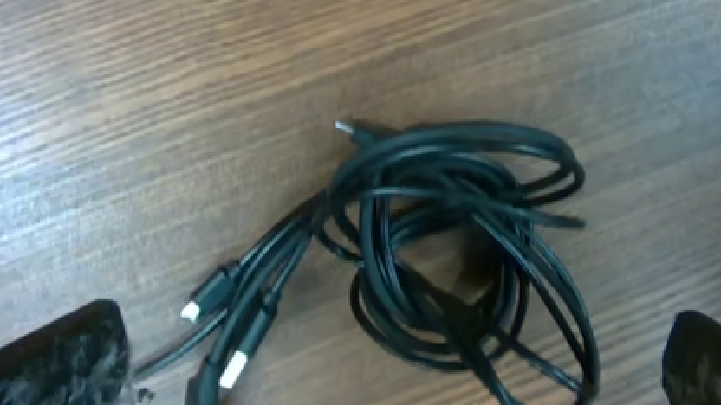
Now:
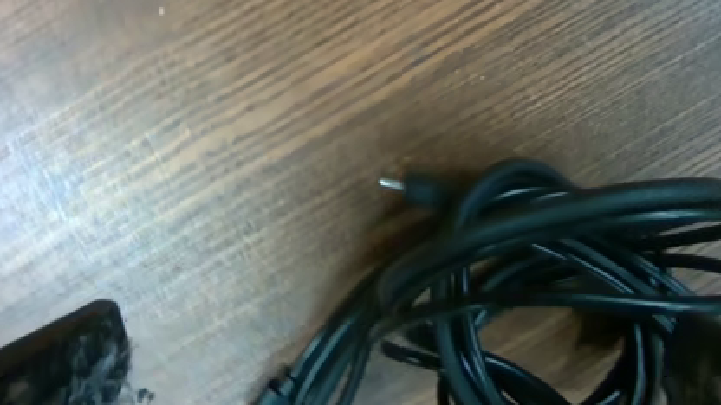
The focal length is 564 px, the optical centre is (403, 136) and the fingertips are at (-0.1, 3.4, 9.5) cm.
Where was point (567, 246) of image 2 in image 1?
[459, 181]
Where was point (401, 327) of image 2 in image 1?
[338, 213]
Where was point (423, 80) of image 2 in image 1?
[379, 60]
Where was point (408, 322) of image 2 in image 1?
[344, 206]
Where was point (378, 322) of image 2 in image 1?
[320, 208]
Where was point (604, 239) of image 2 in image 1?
[486, 184]
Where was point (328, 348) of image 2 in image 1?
[273, 241]
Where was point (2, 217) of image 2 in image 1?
[30, 102]
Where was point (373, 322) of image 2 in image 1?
[315, 211]
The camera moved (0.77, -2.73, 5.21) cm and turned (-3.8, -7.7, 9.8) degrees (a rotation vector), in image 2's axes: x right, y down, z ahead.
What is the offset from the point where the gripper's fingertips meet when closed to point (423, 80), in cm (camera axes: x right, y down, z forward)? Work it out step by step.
Same point in image 1: (379, 60)
Lens distortion: small
Corrected for the turn = (379, 60) rotated by (3.8, 7.7, -9.8) degrees = (439, 20)
Disparity in y = 20 - 80 = -60 px
Pixels from centre = 20 - 136 = -116 px
Depth = (focal length · move down - pixels from centre · move ahead) / disparity = (564 · (-2.73) - (-116) · 5.21) / (-60) = (-1539.72 - (-604.36)) / (-60) = -935.36 / (-60) = 15.6 cm
Right of the camera = (x - centre x) · depth / focal length = (423 - 403) · 15.6 / 564 = 0.6 cm
Down from the camera = (y - centre y) · depth / focal length = (80 - 136) · 15.6 / 564 = -1.5 cm
From the fingertips = (right, down, depth) - fingertips = (0.6, -1.5, 15.6) - (-0.1, 3.4, 9.5) = (0.7, -4.9, 6.1) cm
Would closing now pinch that exact spot? no
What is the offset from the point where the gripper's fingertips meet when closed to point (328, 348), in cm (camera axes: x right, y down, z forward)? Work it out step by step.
Same point in image 1: (273, 241)
Lens distortion: small
Corrected for the turn = (273, 241) rotated by (3.8, 7.7, -9.8) degrees = (367, 215)
Disparity in y = 215 - 348 = -133 px
Pixels from centre = 215 - 136 = 79 px
Depth = (focal length · move down - pixels from centre · move ahead) / disparity = (564 · (-2.73) - 79 · 5.21) / (-133) = (-1539.72 - 411.59) / (-133) = -1951.31 / (-133) = 14.7 cm
Right of the camera = (x - centre x) · depth / focal length = (328 - 403) · 14.7 / 564 = -2.0 cm
Down from the camera = (y - centre y) · depth / focal length = (348 - 136) · 14.7 / 564 = 5.5 cm
From the fingertips = (right, down, depth) - fingertips = (-2.0, 5.5, 14.7) - (-0.1, 3.4, 9.5) = (-1.9, 2.1, 5.2) cm
Would closing now pinch that exact spot? no
